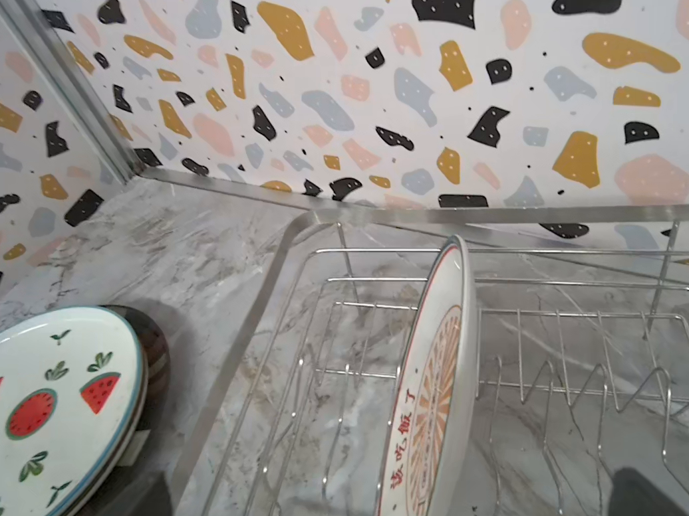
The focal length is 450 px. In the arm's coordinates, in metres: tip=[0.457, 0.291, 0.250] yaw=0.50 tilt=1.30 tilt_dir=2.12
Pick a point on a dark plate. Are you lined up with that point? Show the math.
Dark plate: pixel (153, 340)
Spot straight below the gripper: below the picture
Error right in the picture ≈ -0.246 m
Error up in the picture ≈ 0.205 m
Picture right, in the arm's axes = (cos(yaw), sin(yaw)) = (cos(0.50), sin(0.50)) = (0.878, 0.479)
Picture up, in the arm's axes = (-sin(yaw), cos(yaw)) = (-0.479, 0.878)
Move = error right × picture right + error up × picture up = -0.246 × (0.878, 0.479) + 0.205 × (-0.479, 0.878) = (-0.314, 0.062) m
New position = tip + move = (0.457, 0.291) + (-0.314, 0.062) = (0.143, 0.353) m
Distance to move = √((-0.314)² + 0.062²) = 0.320 m
Lined up (within 0.02 m)? 0.320 ≥ 0.02, so no
